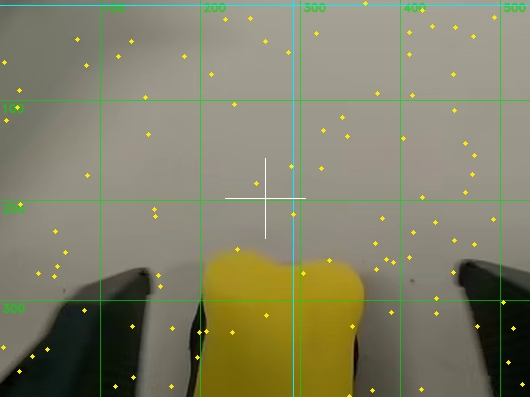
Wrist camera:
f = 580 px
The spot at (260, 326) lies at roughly 11 centimeters from the camera.
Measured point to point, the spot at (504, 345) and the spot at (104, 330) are 6 centimeters apart.
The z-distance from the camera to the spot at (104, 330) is 8 centimeters.
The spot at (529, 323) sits 8 centimeters from the camera.
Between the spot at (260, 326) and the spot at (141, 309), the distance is 3 centimeters.
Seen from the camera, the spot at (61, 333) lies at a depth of 7 centimeters.
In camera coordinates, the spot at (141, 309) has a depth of 10 centimeters.
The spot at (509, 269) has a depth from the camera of 10 centimeters.
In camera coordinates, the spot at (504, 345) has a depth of 9 centimeters.
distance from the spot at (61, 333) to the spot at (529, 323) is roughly 6 centimeters
